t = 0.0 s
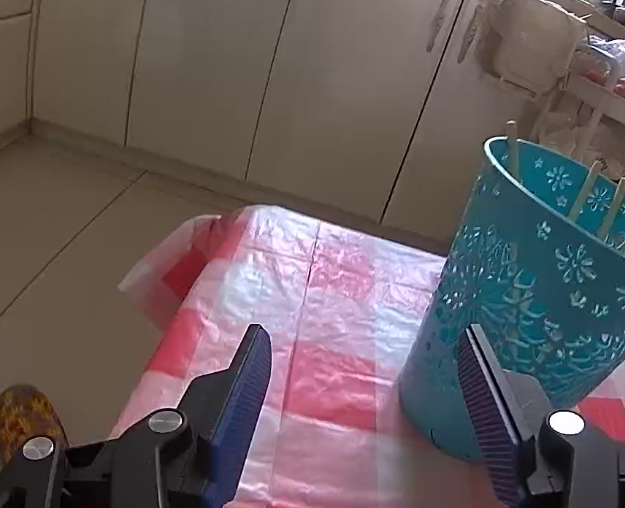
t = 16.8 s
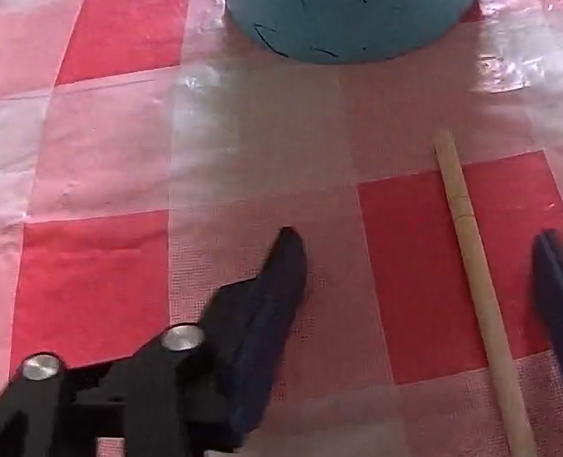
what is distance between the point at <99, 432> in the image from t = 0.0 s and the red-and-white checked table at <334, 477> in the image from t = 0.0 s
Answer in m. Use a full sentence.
The distance separating the point at <99, 432> in the image from t = 0.0 s and the red-and-white checked table at <334, 477> in the image from t = 0.0 s is roughly 0.551 meters.
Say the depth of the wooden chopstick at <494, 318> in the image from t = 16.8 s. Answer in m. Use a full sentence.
The scene depth at the wooden chopstick at <494, 318> in the image from t = 16.8 s is 0.116 meters.
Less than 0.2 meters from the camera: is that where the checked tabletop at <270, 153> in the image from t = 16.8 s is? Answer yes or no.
yes
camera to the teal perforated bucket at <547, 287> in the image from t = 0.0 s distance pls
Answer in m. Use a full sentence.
The camera is separated from the teal perforated bucket at <547, 287> in the image from t = 0.0 s by 0.164 meters.
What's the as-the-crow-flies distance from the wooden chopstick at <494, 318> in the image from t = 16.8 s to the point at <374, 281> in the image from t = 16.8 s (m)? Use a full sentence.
The real-world distance between the wooden chopstick at <494, 318> in the image from t = 16.8 s and the point at <374, 281> in the image from t = 16.8 s is approximately 0.032 meters.
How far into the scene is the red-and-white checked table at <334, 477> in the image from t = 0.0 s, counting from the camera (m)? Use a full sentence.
The z-distance from the camera to the red-and-white checked table at <334, 477> in the image from t = 0.0 s is 0.213 meters.
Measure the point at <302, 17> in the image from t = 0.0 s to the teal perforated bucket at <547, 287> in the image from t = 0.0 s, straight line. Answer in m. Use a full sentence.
The point at <302, 17> in the image from t = 0.0 s and the teal perforated bucket at <547, 287> in the image from t = 0.0 s sit about 0.949 meters from each other.
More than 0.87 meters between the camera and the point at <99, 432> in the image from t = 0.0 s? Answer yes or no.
no
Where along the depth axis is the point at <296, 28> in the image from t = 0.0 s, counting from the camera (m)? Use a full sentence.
The point at <296, 28> in the image from t = 0.0 s appears at a camera distance of 0.942 meters.
